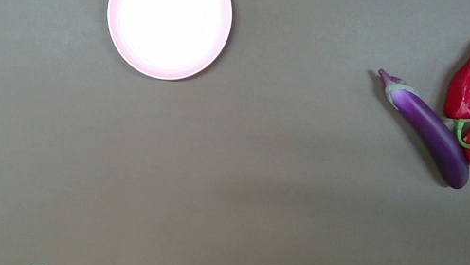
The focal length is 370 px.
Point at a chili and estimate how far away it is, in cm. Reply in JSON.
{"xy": [463, 96], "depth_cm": 57.4}
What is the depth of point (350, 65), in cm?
60.7
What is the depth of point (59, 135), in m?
0.656
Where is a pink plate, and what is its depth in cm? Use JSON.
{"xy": [171, 10], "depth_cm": 59.7}
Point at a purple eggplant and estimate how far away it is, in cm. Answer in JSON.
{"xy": [444, 147], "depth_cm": 59.1}
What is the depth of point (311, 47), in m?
0.604
